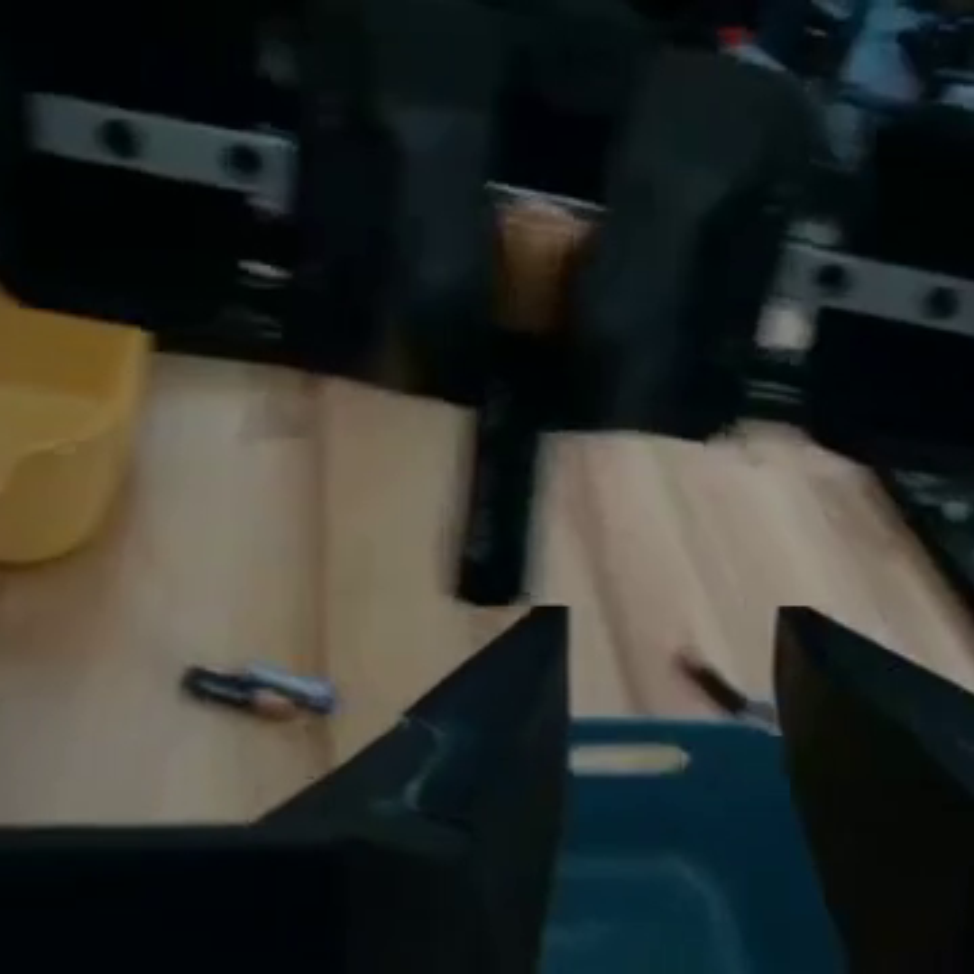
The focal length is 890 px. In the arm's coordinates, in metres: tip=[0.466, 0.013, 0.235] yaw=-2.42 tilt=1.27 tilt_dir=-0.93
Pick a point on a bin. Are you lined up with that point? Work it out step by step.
Bin: at (629, 880)
Going straight down, the gripper lands: below the image
Error right in the image: about 0.073 m
Error up in the image: about 0.102 m
Image right, in the arm's axes = (cos(yaw), sin(yaw)) = (cos(-2.42), sin(-2.42)) = (-0.751, -0.661)
Image up, in the arm's axes = (-sin(yaw), cos(yaw)) = (0.661, -0.751)
Move = error right * image right + error up * image up = 0.073 * (-0.751, -0.661) + 0.102 * (0.661, -0.751) = (0.013, -0.125) m
New position = tip + move = (0.466, 0.013) + (0.013, -0.125) = (0.479, -0.112) m
Distance to move = sqrt(0.013^2 + (-0.125)^2) = 0.126 m
Lined up (within 0.02 m)? 0.126 >= 0.02, so no
